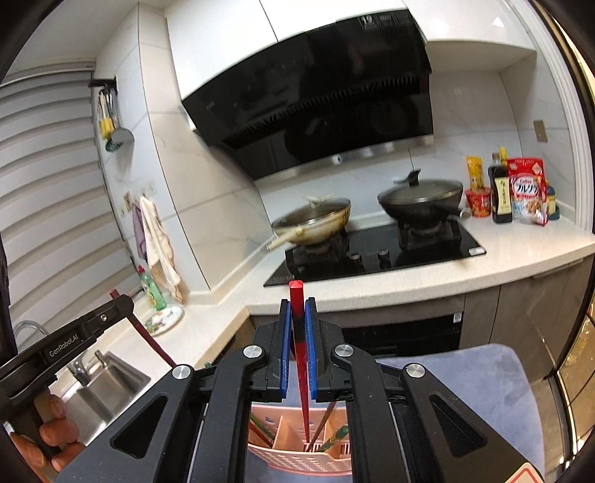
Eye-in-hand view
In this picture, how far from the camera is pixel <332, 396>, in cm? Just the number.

6.3

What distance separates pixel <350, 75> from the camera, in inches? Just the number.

22.1

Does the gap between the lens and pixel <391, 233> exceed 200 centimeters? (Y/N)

N

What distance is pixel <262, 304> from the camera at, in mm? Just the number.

706

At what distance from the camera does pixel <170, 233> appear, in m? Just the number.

0.739

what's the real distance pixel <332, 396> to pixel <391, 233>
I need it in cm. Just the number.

91.9

